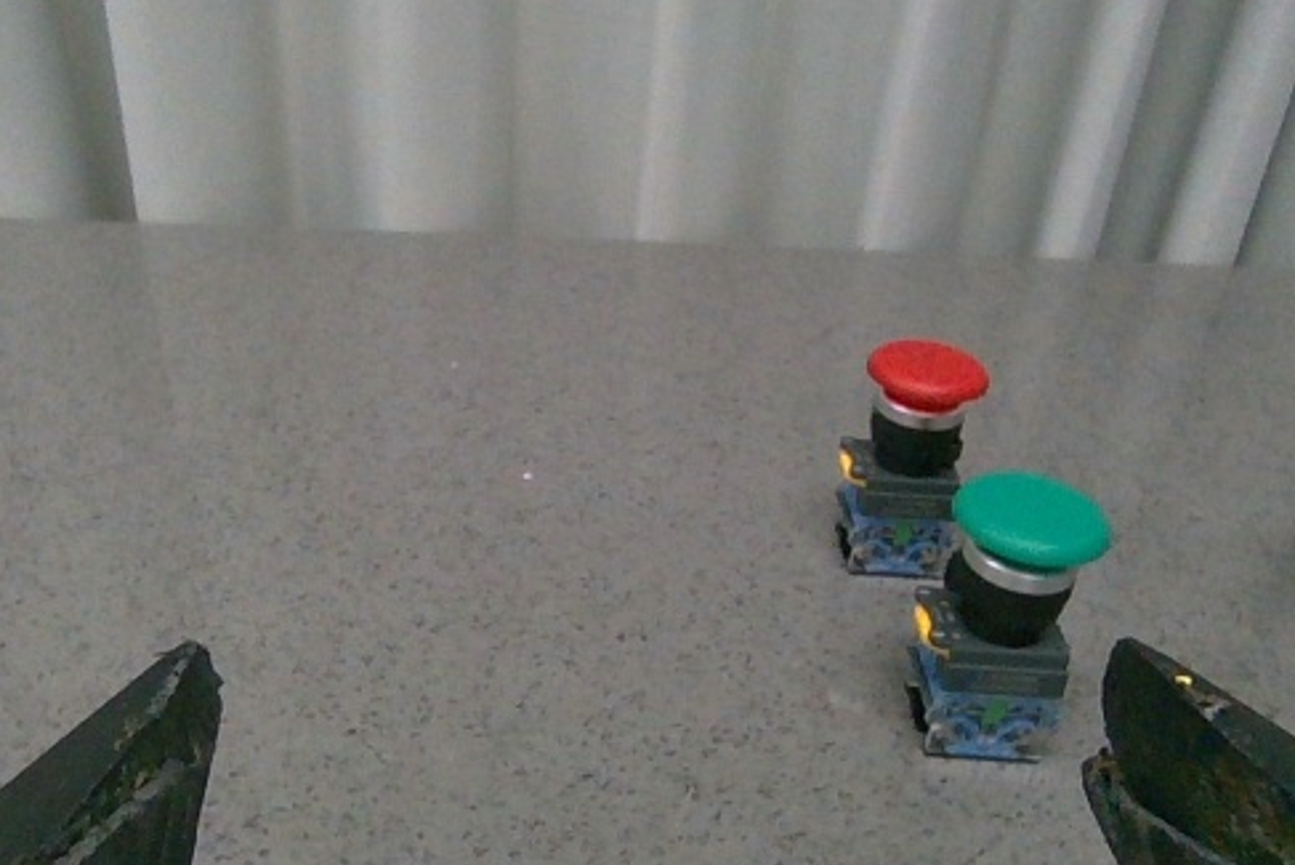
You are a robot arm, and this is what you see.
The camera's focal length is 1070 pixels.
Q: Does the red cap at x=924, y=373 span more than 8.1 cm in width? Reply YES or NO.
A: NO.
Q: Does the green-capped button need to move down or up in the image so that it reaches the red cap at x=924, y=373?
A: Up.
